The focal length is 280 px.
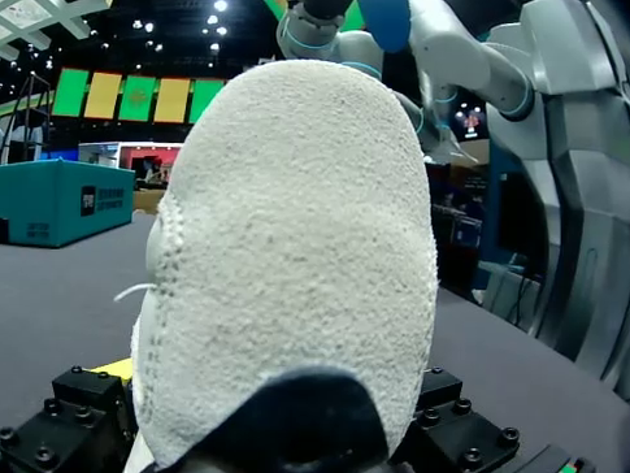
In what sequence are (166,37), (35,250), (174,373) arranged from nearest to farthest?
(174,373) → (35,250) → (166,37)

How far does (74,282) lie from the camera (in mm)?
196

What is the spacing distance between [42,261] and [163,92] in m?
6.117

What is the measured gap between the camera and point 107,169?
435mm

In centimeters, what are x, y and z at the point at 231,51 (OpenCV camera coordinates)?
(-163.1, -419.1, 492.6)

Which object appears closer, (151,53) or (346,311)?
(346,311)

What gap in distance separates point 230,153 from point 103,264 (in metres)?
0.327

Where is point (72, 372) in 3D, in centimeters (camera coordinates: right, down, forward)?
(-7.2, 4.1, 5.1)

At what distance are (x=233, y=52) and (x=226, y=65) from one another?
357 mm

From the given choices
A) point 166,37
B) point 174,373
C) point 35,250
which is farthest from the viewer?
point 166,37

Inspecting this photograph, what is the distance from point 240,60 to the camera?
5.073 meters

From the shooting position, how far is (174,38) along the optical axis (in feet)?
14.080

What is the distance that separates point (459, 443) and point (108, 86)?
271.41 inches

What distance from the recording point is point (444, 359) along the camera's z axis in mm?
182

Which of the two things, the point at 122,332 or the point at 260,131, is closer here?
the point at 260,131

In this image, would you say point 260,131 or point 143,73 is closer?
point 260,131

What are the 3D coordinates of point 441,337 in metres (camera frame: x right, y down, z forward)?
(0.119, 0.088, 0.222)

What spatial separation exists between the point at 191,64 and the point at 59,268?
6.406 metres

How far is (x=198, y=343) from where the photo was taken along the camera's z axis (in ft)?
0.142

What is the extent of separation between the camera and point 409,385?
0.051 meters

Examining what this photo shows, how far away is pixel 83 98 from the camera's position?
12.627 feet

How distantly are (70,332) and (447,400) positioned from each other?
21.4 cm

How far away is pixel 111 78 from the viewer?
4067 millimetres
